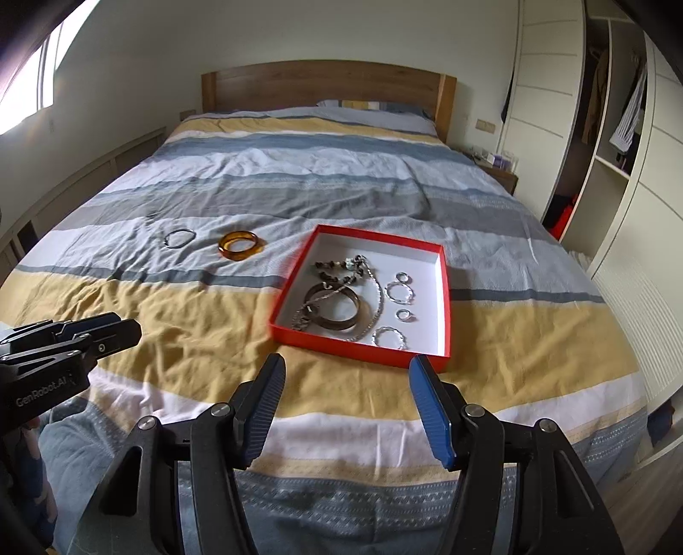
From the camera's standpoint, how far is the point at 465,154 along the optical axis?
1606 mm

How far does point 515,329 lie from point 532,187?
1560 mm

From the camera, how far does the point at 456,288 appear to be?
0.38 m

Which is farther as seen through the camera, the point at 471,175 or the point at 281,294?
the point at 471,175

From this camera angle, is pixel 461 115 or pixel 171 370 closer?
pixel 171 370

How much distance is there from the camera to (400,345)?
0.31 m

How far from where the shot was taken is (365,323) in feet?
1.08

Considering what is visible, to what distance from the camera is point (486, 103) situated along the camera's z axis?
1.43 meters

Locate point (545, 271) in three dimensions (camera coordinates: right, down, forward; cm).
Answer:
(40.0, -3.9, 42.3)

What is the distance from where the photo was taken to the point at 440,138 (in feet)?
5.20

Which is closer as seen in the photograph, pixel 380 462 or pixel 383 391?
pixel 380 462

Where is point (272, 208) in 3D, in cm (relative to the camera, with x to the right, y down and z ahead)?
(-15.7, -17.3, 52.0)

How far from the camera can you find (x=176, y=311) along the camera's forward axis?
30.3cm

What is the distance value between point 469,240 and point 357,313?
29.6cm

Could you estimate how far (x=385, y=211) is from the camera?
0.53 metres

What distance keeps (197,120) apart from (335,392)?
69.24 inches

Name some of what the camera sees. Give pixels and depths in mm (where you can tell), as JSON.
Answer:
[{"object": "shallow red cardboard box", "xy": [444, 298], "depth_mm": 330}, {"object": "translucent amber bangle", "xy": [240, 249]}]

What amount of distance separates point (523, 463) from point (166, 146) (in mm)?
1707
